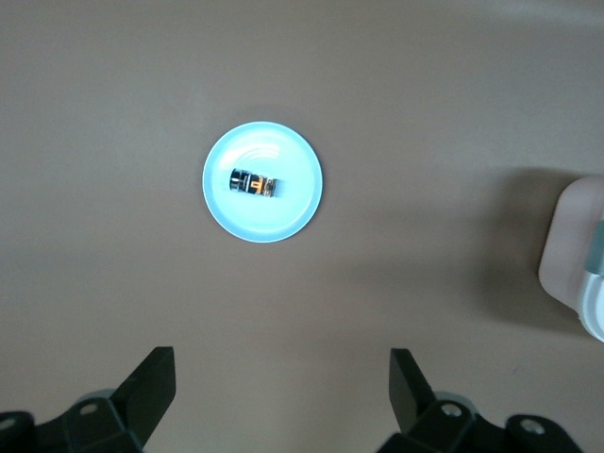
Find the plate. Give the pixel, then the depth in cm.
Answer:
(294, 210), 58.2 cm

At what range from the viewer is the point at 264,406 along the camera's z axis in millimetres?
641

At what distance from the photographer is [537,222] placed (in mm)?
580

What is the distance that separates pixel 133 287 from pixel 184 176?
0.209m

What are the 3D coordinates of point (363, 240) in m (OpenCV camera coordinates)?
(0.095, 0.016, 0.592)

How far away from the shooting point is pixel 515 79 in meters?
0.549

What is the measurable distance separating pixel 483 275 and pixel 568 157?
0.732 feet

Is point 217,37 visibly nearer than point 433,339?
Yes

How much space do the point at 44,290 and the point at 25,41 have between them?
0.398 metres

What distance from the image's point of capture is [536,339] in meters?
0.609

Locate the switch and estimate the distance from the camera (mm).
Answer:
[253,183], 550 mm

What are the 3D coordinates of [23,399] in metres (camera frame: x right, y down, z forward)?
(-0.506, 0.303, 0.652)

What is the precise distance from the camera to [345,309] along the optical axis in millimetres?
610

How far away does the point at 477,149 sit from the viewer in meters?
0.566

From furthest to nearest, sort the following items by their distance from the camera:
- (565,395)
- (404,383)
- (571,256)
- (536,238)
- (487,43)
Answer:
(565,395)
(536,238)
(487,43)
(571,256)
(404,383)

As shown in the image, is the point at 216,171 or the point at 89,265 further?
the point at 89,265

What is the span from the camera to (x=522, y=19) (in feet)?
1.759

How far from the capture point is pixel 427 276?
598mm

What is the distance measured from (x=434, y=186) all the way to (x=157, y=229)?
1.486 ft
